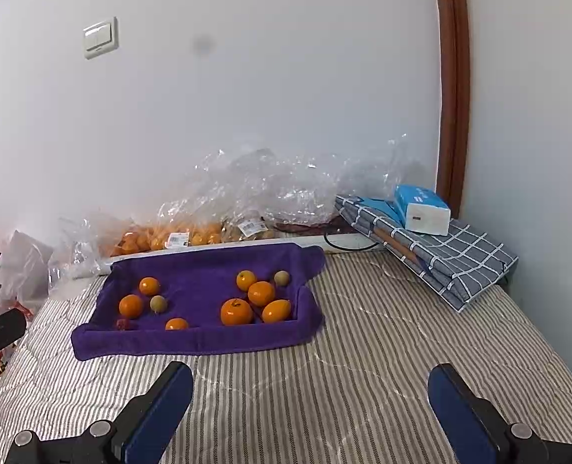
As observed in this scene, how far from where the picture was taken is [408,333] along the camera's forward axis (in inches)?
14.49

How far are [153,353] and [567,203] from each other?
676mm

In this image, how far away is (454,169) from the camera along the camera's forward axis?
0.674 m

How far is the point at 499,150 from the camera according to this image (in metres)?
0.512

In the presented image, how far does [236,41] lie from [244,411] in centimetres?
67.0

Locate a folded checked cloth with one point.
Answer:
(448, 255)

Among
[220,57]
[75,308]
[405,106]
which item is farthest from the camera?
[405,106]

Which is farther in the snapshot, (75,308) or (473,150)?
(473,150)

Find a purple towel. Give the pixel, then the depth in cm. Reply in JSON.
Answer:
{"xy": [205, 343], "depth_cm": 36.2}

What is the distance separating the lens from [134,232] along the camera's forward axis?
0.653 meters

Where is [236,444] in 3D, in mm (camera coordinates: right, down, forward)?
(-54, 208, 248)

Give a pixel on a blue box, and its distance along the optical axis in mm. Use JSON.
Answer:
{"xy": [421, 209], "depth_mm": 524}

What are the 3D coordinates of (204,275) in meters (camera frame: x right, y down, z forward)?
(-0.145, 0.073, 0.526)

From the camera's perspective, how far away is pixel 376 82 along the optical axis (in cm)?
62.5

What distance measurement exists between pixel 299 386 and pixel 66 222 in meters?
0.510

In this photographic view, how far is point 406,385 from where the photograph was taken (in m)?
0.294

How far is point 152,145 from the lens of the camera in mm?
637

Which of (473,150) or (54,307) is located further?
(473,150)

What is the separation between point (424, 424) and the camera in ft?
0.801

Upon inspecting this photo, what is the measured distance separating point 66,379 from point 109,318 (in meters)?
0.126
